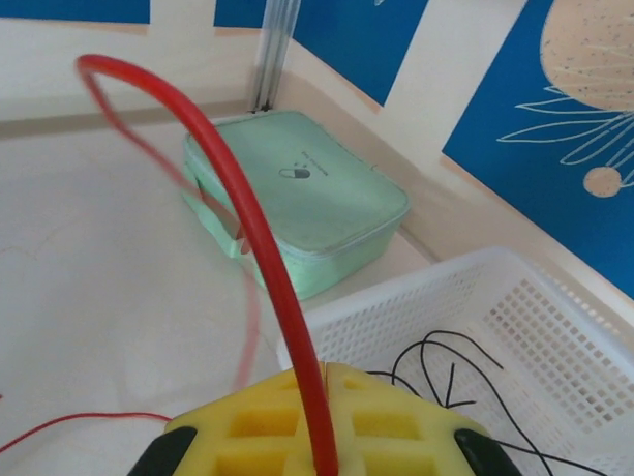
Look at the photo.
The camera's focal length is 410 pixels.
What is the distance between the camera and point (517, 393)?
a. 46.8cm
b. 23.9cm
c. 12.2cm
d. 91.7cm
a.
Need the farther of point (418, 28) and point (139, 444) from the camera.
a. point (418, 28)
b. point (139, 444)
a.
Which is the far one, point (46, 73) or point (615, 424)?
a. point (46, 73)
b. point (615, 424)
a.
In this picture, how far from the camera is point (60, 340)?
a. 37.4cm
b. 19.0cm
a.
